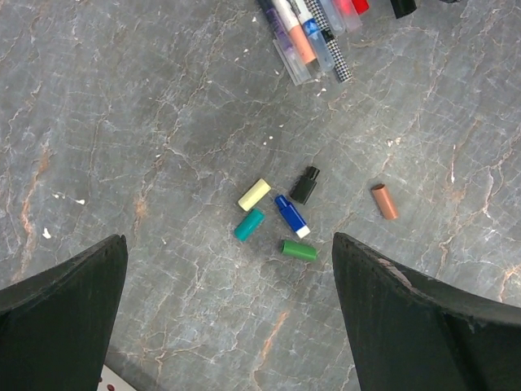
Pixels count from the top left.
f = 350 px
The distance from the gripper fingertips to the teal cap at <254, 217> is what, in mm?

about 164 millimeters

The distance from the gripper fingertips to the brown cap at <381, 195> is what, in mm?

about 203 millimeters

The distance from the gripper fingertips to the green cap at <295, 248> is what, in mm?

about 176 millimeters

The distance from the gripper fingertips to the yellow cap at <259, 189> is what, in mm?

about 164 millimeters

